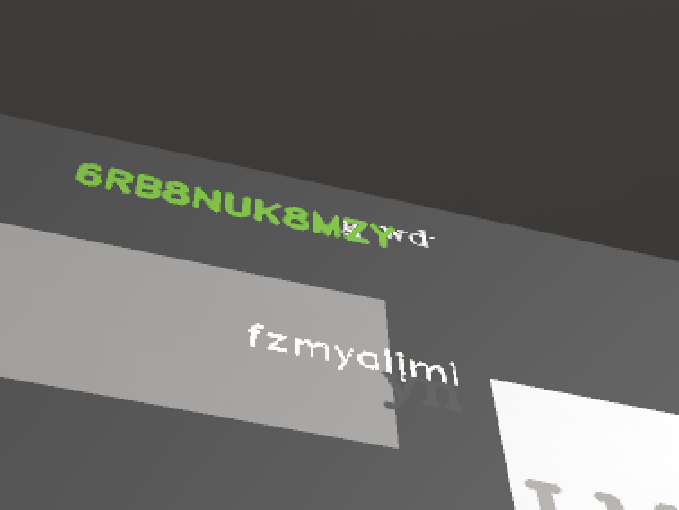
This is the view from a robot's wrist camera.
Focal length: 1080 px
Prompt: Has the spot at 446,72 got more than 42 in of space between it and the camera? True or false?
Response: false

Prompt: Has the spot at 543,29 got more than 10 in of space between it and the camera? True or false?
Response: true

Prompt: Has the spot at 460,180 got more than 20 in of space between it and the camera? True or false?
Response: true

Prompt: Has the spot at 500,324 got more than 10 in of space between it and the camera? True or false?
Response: true

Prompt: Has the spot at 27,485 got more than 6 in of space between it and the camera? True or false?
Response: true

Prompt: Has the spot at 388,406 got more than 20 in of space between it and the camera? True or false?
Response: false

